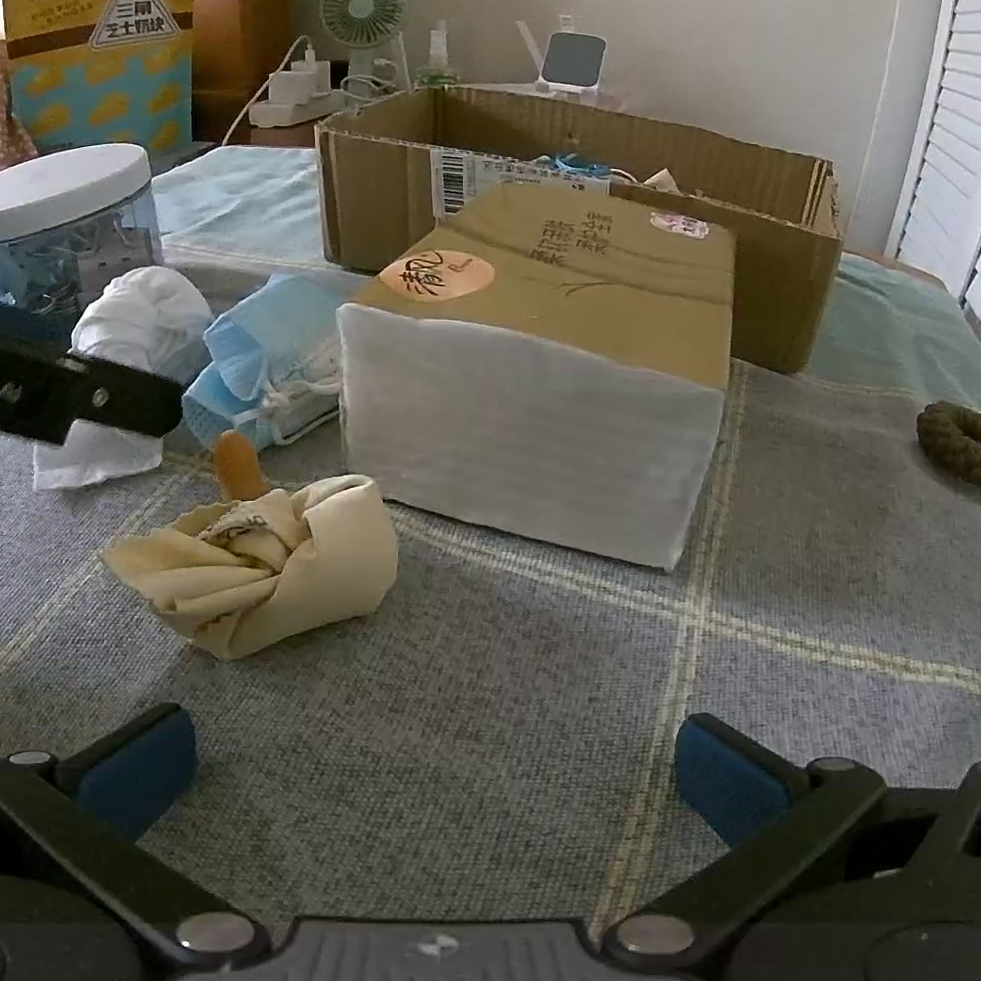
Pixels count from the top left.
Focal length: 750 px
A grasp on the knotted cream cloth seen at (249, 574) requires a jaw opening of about 32 millimeters.
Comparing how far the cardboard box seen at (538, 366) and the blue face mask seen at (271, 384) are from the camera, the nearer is the cardboard box.
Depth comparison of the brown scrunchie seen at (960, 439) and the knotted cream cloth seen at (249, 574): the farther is the brown scrunchie.
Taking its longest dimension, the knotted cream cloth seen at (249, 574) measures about 54 millimeters.
